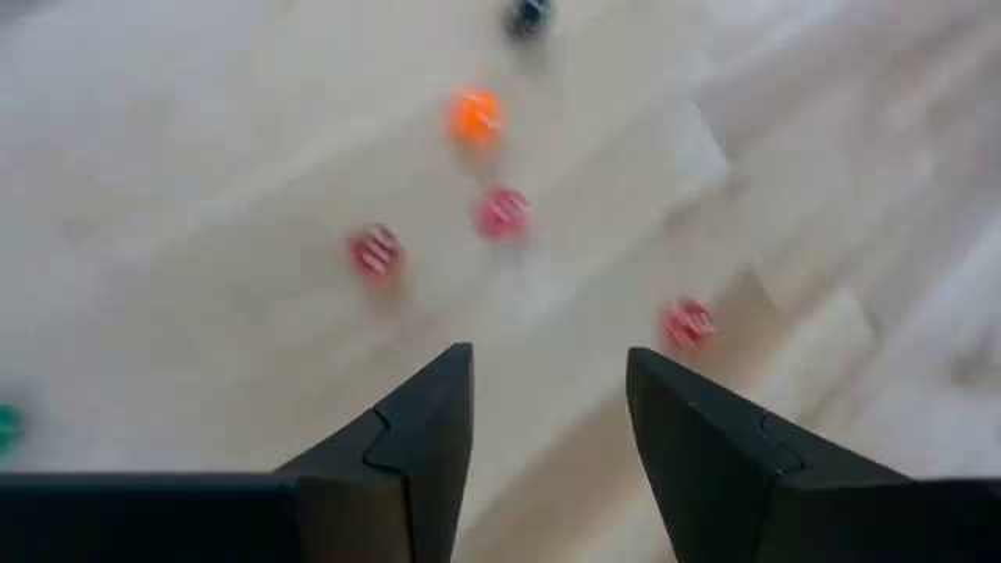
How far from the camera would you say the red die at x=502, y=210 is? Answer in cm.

19.6 centimeters.

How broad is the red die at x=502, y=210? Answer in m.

0.020 meters.

